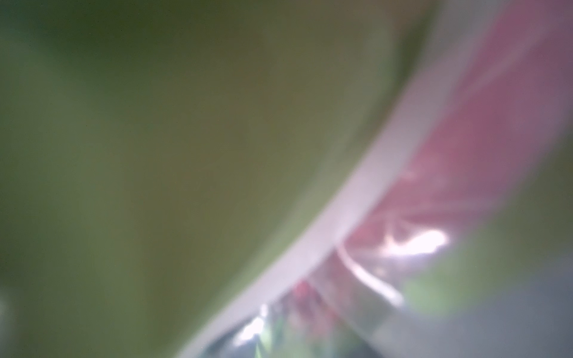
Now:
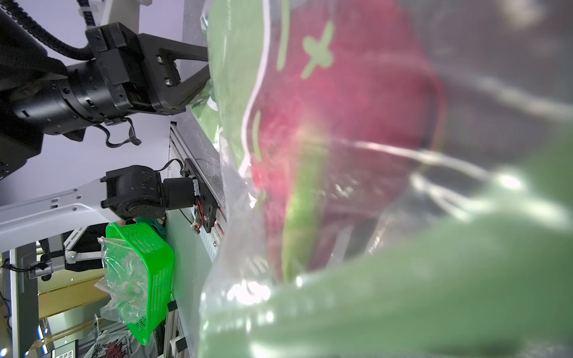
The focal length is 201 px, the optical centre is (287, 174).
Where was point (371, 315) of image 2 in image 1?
moved
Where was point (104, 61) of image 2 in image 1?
out of view
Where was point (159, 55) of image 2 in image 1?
out of view
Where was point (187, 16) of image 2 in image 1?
out of view
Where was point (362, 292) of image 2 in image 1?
moved
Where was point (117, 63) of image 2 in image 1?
out of view
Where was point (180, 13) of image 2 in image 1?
out of view
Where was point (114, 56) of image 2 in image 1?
out of view
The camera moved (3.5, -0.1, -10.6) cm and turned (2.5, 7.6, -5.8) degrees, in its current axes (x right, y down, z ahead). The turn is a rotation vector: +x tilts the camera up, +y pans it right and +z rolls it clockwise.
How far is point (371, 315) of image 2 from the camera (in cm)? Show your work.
Match in image 1: it moved, so can't triangulate
Estimated depth ≈ 7.2 cm
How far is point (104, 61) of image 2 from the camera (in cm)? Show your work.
Match in image 1: out of view, so can't triangulate
Estimated depth ≈ 16.7 cm
